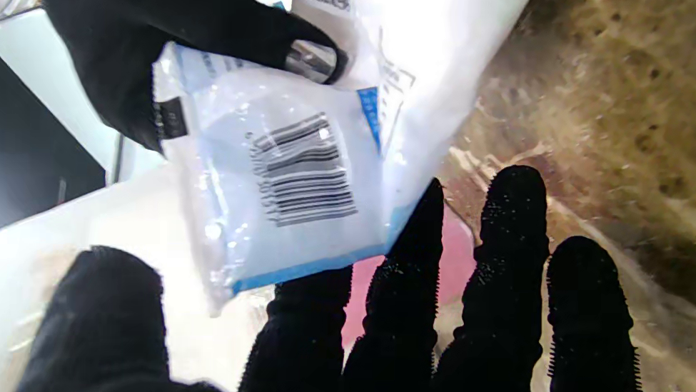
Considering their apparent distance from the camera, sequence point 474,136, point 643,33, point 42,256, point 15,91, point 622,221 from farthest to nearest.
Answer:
point 15,91 → point 42,256 → point 474,136 → point 622,221 → point 643,33

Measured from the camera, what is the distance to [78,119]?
3253 mm

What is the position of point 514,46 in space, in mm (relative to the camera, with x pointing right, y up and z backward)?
(50, 45, -118)

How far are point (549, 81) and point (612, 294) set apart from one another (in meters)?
0.060

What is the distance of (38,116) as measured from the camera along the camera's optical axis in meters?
3.239

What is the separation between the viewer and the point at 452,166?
197 millimetres

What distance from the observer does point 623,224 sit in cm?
10.5

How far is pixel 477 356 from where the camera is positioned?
0.302 ft

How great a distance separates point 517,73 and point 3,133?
3961mm

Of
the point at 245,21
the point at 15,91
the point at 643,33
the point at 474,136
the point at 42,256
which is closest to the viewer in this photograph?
the point at 643,33

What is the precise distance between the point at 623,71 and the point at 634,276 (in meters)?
0.059

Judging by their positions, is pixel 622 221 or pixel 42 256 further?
pixel 42 256

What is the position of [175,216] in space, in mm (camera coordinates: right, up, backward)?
(-464, -57, -1060)

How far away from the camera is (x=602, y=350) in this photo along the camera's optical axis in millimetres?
93

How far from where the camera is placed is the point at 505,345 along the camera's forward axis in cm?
9.2

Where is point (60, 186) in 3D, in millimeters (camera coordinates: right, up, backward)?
(-2333, 78, -3188)

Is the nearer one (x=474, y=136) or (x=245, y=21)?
(x=245, y=21)

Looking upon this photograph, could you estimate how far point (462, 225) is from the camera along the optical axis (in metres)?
0.218

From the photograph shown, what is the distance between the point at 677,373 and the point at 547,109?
85 mm

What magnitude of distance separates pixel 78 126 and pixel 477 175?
12.774 ft

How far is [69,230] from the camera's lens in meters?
1.085

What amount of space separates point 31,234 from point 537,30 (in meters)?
1.383

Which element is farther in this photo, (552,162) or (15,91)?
(15,91)
